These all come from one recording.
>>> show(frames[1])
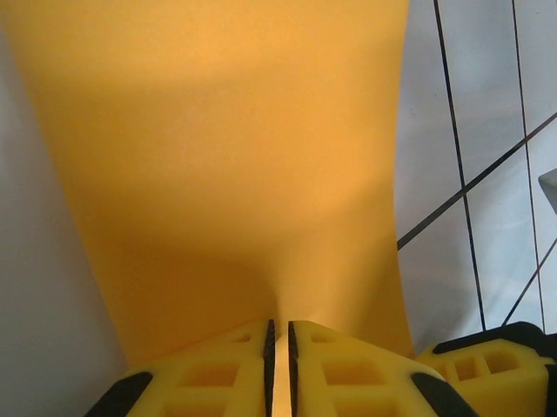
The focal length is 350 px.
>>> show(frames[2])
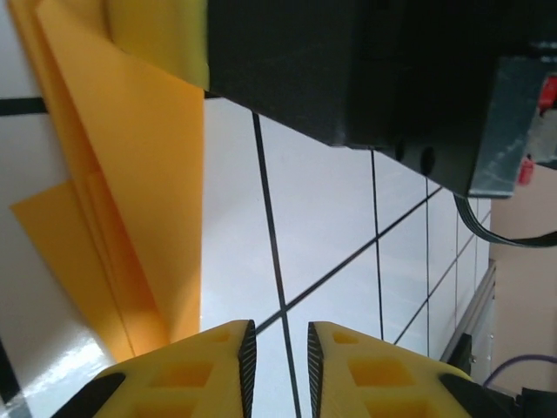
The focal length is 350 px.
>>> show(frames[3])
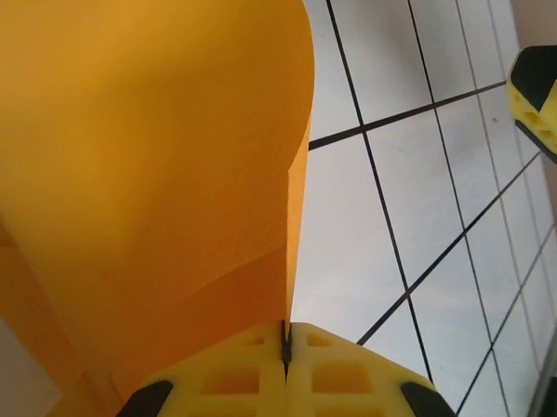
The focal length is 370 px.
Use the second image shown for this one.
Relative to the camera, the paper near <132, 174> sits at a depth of 102 millimetres.
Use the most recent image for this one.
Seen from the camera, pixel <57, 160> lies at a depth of 99 millimetres.
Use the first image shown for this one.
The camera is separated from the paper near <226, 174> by 87 millimetres.
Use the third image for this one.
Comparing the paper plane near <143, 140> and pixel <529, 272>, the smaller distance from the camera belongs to the paper plane near <143, 140>.
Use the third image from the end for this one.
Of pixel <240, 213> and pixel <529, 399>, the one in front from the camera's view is pixel <240, 213>.
